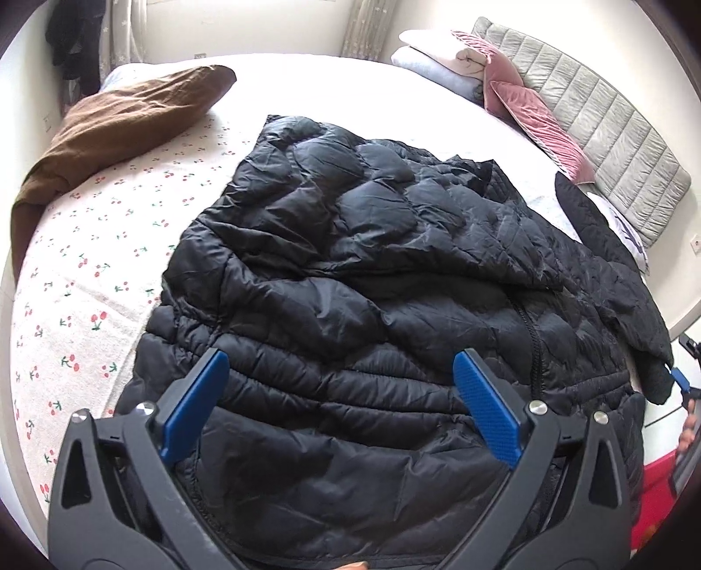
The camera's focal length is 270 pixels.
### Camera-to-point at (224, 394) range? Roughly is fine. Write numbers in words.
One hundred eighteen millimetres.

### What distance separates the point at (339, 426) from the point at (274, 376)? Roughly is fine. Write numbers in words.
Forty-four millimetres.

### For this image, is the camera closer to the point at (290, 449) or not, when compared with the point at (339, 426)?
Yes.

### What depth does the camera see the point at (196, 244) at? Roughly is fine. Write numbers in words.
One hundred fifty-five millimetres.

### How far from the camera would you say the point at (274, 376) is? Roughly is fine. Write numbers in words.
One hundred thirty-one millimetres.

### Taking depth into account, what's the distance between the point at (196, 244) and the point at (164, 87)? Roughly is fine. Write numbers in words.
Three hundred fifty-six millimetres.

